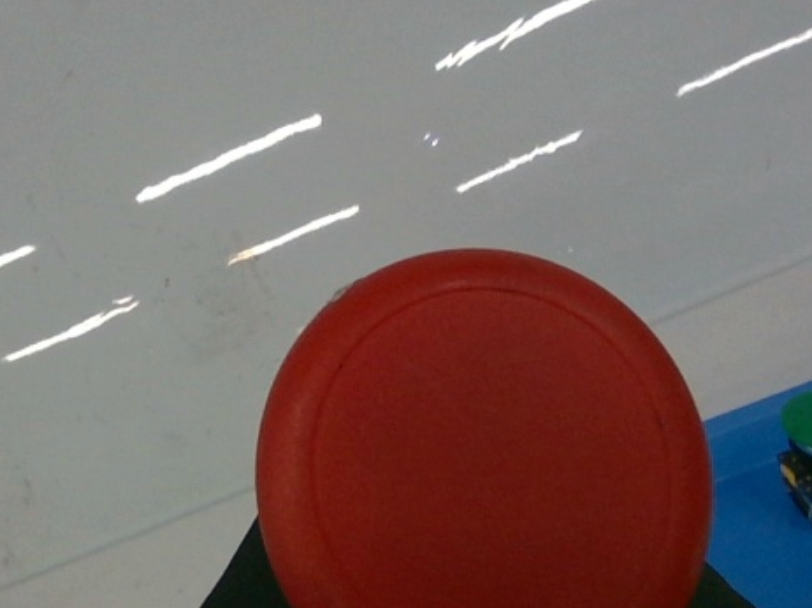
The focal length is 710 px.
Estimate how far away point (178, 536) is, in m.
0.588
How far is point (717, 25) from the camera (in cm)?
54.6
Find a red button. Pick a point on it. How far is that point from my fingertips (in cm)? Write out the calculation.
Where the fingertips would meet: at (428, 438), depth ≈ 10.0 cm
Red button: at (485, 471), depth ≈ 5.8 cm
Forward = object depth − fingertip depth = 5.8 − 10.0 = -4.2 cm
Right of the fingertips ≈ 0.1 cm
Down from the fingertips ≈ -0.7 cm
Total distance = √(forward² + right² + down²) = √((-4.2)² + 0.1² + (-0.7)²) = 4.3 cm
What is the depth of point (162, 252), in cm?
58.2
